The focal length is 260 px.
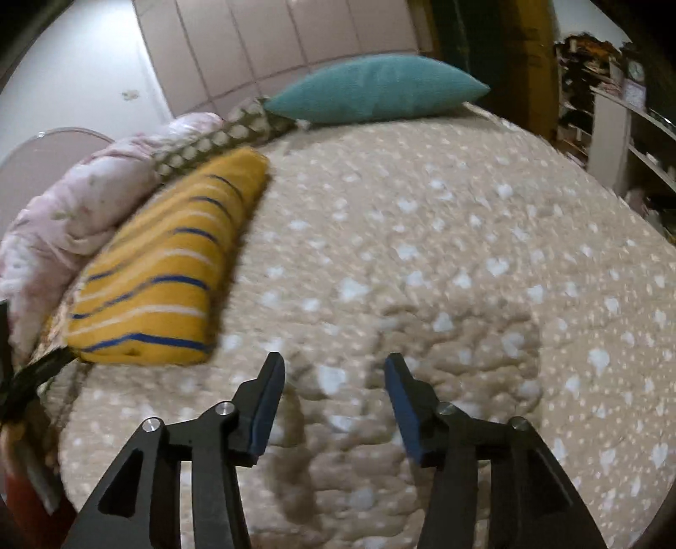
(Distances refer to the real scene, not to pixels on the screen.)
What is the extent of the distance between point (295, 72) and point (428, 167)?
2020mm

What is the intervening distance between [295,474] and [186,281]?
0.445ft

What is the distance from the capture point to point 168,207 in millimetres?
207

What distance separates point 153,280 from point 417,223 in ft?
0.670

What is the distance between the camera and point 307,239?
0.213 meters

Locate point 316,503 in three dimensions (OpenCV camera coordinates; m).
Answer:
(-0.008, 0.098, 0.088)

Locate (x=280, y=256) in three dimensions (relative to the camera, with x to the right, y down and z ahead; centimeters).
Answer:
(-4.4, -2.7, 20.7)

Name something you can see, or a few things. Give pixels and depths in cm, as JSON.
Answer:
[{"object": "garment", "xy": [168, 270], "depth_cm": 15.2}, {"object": "bare blanket", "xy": [464, 253], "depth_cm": 16.1}]

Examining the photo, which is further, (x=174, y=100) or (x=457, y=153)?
(x=174, y=100)

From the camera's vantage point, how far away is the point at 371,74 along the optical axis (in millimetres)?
367

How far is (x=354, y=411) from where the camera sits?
116mm

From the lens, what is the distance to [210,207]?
0.196 meters

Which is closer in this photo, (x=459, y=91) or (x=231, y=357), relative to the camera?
(x=231, y=357)

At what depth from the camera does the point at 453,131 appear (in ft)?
1.069

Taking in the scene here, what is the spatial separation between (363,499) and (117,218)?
31.94 inches

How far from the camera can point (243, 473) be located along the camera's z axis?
103mm

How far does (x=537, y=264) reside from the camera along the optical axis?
0.136 m

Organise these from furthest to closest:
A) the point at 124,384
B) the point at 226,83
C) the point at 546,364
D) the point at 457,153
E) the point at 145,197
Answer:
1. the point at 226,83
2. the point at 145,197
3. the point at 457,153
4. the point at 124,384
5. the point at 546,364
